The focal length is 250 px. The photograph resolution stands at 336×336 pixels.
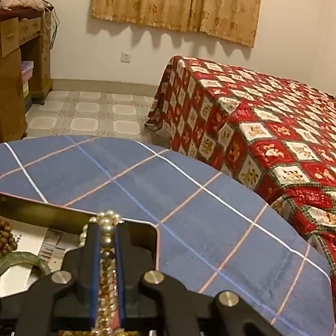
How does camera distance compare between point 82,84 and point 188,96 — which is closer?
point 188,96

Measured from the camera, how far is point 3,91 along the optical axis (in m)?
0.922

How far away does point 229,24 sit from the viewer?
1939 millimetres

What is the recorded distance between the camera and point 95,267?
0.081 meters

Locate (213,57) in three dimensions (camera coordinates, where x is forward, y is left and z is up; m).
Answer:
(2.201, -0.492, 1.053)

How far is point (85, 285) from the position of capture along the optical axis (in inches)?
2.81

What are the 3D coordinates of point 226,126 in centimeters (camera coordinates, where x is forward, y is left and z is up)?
(72.5, -18.4, 12.5)

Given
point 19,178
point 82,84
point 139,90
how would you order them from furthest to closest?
1. point 139,90
2. point 82,84
3. point 19,178

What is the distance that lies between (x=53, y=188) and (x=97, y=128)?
1413 millimetres

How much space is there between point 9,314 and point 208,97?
2.859ft

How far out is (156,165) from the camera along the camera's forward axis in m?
0.367

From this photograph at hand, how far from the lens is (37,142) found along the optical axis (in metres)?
0.340

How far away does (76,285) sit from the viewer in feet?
0.235

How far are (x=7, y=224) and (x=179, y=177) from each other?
238 mm

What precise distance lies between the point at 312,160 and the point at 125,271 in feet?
1.918

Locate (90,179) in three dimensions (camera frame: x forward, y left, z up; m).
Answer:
(0.315, 0.103, -0.016)

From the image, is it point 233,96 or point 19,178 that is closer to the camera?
point 19,178

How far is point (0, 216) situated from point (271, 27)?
269.6 centimetres

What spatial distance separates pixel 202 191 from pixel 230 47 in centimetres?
225.5

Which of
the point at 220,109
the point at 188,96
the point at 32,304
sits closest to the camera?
the point at 32,304

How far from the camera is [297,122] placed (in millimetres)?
754

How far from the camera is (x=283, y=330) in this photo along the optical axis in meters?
0.198

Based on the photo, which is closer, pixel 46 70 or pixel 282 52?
pixel 46 70
